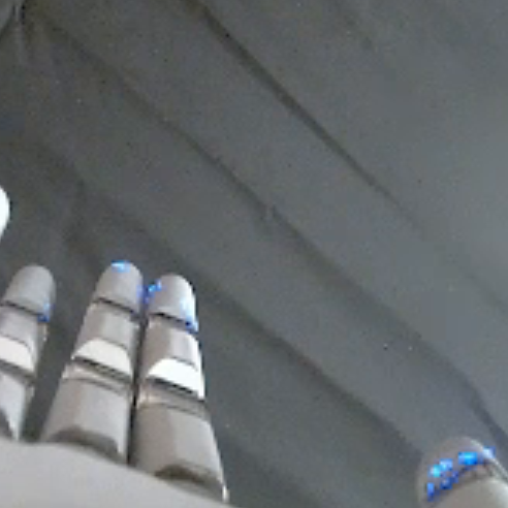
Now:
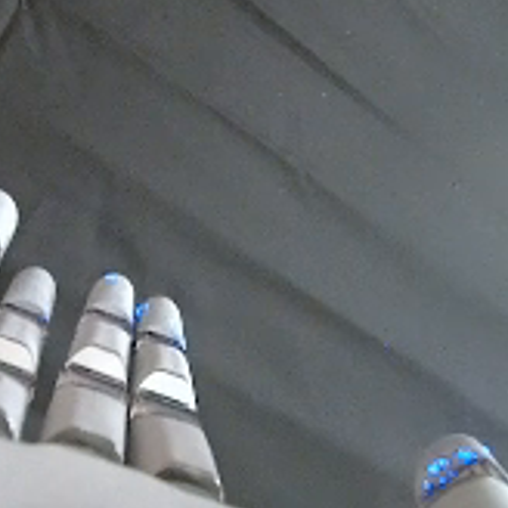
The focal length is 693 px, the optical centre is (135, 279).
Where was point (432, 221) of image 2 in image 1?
[391, 268]
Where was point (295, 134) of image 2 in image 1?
[266, 169]
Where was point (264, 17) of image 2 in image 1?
[247, 54]
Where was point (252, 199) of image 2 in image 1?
[218, 227]
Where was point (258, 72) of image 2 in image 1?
[236, 106]
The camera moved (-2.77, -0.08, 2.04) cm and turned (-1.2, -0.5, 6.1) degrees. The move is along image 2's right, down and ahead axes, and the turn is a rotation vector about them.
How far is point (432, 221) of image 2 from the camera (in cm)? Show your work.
Same point in image 1: (391, 268)
Lens distortion: small
With the camera's turn undone = (391, 268) rotated by (1.2, 0.5, -6.1) degrees = (395, 226)
Disparity in x = 395 - 432 = -37 px
Pixels from centre = 395 - 135 = 260 px
Depth = (focal length * move right - pixels from centre * move ahead) / disparity = (693 * (-2.77) - 260 * 2.04) / (-37) = (-1919.61 - 530.4) / (-37) = -2450.01 / (-37) = 66.2 cm
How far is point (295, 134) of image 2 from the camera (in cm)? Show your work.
Same point in image 1: (266, 169)
Lens distortion: small, but non-square pixels can throw off triangulation
Depth by eye: about 63.2 cm
